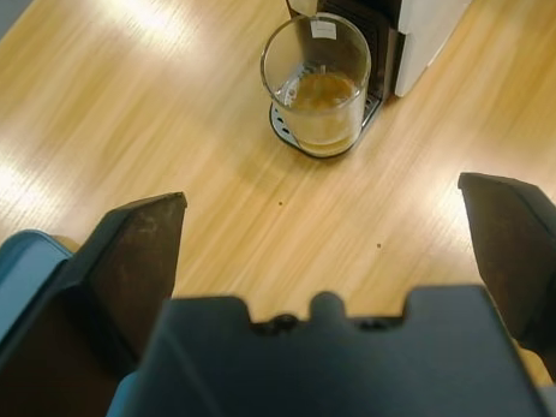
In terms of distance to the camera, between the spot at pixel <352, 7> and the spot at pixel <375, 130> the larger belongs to the spot at pixel <375, 130>.
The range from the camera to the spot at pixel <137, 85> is 38.8 centimetres.
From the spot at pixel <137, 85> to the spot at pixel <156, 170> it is 9.5 centimetres.
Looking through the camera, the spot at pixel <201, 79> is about 37.4 centimetres away.
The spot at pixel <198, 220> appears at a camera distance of 34.3 centimetres.
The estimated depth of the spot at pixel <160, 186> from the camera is 35.9 centimetres.
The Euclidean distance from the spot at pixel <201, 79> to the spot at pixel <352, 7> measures 19.6 centimetres.
